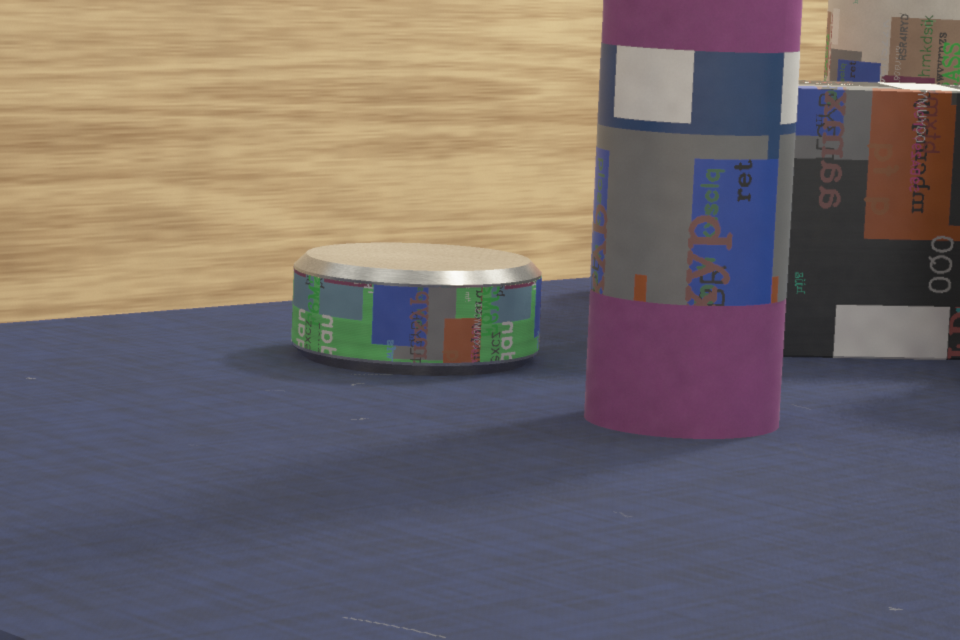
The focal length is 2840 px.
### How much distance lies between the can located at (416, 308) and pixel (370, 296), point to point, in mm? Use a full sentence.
From the can located at (416, 308) to pixel (370, 296) it is 16mm.

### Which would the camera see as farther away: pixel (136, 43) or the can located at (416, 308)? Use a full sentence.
Of pixel (136, 43) and the can located at (416, 308), the one with the larger depth is pixel (136, 43).

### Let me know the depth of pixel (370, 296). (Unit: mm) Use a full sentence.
The distance between the lens and pixel (370, 296) is 936mm.

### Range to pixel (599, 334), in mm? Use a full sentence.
The distance between the lens and pixel (599, 334) is 860mm.

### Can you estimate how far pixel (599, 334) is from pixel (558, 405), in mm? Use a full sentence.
Measured point to point, pixel (558, 405) and pixel (599, 334) are 43mm apart.

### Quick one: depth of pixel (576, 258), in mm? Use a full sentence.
By my estimate, pixel (576, 258) is 1667mm from the camera.

